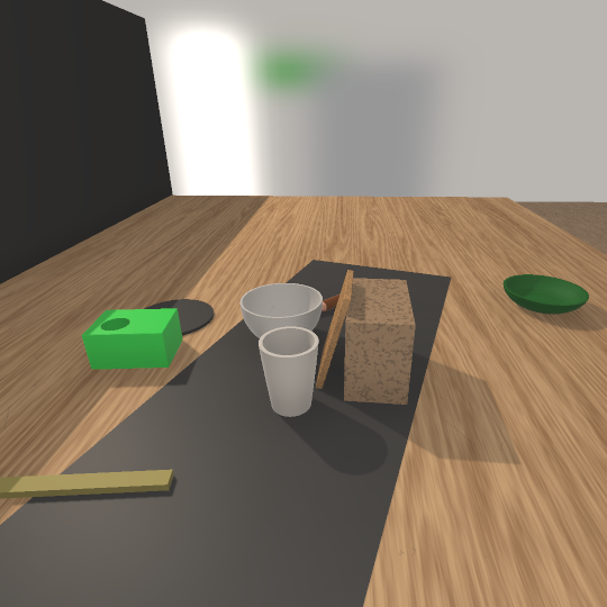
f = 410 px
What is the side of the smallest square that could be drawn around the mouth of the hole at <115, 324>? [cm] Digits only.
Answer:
2.7
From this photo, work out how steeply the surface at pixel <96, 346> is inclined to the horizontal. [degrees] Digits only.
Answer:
90
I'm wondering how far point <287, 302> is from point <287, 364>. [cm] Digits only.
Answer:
17.7
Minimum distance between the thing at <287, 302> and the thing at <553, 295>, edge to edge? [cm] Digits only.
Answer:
24.1
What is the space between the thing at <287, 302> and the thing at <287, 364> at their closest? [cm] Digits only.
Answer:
4.7
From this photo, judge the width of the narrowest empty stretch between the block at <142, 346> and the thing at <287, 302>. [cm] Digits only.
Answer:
6.8
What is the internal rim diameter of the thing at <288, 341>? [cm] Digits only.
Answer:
4.2
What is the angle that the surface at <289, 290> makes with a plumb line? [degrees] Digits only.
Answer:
6
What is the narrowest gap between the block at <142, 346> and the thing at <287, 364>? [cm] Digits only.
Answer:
11.5
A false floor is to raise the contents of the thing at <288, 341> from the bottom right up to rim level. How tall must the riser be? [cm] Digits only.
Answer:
5.7
